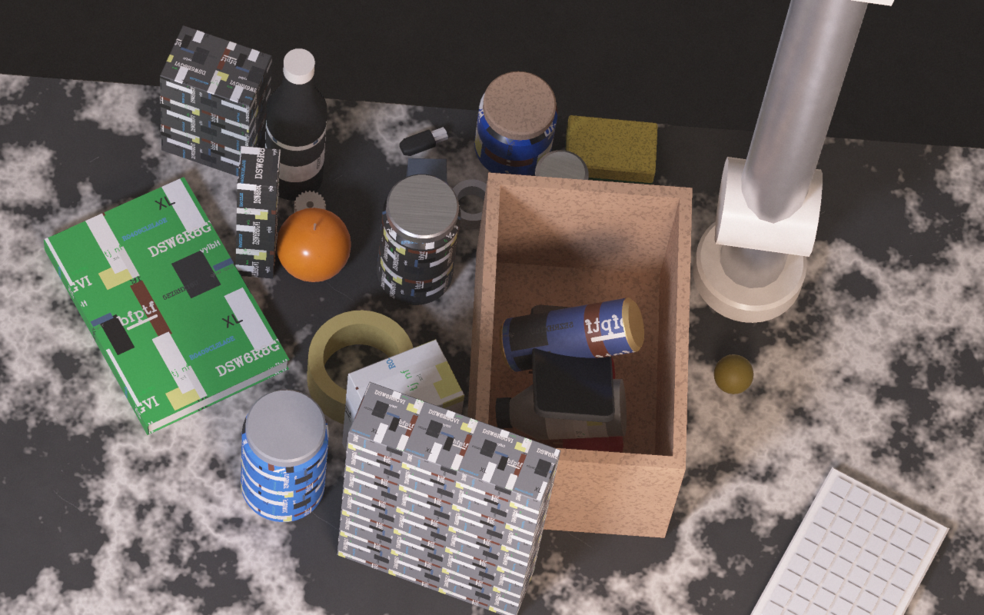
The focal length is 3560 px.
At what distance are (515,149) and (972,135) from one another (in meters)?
1.132

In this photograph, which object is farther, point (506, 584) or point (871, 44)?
point (871, 44)

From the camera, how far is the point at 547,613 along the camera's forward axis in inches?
136.03

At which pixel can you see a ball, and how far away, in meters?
(733,373), 3.541 meters

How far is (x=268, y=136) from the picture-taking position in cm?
354.6

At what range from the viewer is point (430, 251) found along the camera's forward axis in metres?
3.480

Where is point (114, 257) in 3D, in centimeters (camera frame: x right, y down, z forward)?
(-37.8, -5.0, 356.4)

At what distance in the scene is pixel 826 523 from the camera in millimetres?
3500

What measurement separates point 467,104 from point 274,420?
123.3cm

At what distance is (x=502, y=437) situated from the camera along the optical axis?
3.211m

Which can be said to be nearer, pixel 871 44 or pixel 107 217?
pixel 107 217

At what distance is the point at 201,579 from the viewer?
344.5 centimetres

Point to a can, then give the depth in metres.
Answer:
[573, 332], 3.436 metres

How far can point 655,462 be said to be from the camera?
3.348m

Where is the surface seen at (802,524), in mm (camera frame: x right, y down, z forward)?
(305, 214, 3501)

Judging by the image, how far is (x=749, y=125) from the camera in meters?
4.544

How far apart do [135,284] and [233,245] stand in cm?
11.4

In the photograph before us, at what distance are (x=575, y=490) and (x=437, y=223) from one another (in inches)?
11.63

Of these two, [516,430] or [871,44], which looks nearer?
[516,430]
